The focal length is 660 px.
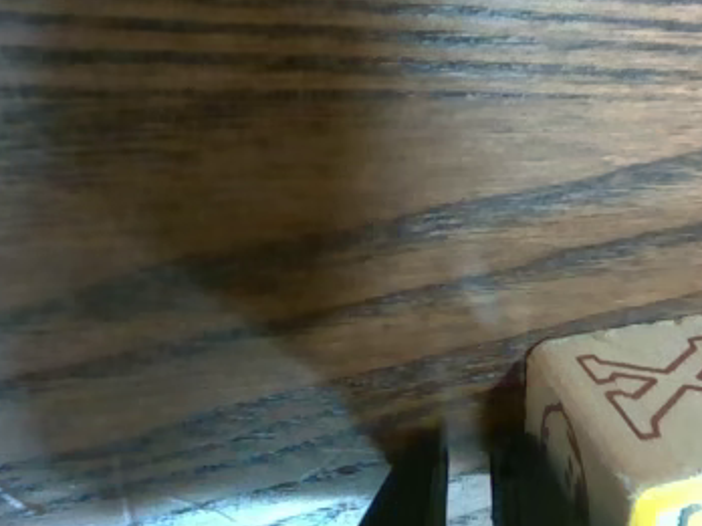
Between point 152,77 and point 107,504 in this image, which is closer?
point 152,77

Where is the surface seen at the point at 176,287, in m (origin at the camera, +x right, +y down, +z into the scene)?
(-0.020, 0.003, 0.080)

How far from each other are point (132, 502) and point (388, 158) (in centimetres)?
5.6

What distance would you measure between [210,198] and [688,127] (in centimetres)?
6.0

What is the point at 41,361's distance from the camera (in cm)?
8.2

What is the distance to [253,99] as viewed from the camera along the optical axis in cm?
7.3

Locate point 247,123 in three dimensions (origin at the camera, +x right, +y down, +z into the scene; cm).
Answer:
(-1.1, -1.5, 7.4)

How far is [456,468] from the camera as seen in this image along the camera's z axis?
0.097 metres

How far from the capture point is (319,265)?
8.1cm

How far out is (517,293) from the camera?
0.086 m

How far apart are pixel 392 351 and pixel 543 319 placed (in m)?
0.021

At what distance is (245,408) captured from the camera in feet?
0.289

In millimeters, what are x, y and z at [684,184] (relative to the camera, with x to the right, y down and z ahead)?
(45, -11, 82)

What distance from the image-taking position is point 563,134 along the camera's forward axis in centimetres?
7.8

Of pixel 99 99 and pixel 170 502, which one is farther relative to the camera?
pixel 170 502

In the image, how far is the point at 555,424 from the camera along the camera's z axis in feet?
0.271

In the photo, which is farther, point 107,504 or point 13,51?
point 107,504

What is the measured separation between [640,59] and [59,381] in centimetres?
7.9

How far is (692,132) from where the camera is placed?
8.0 centimetres
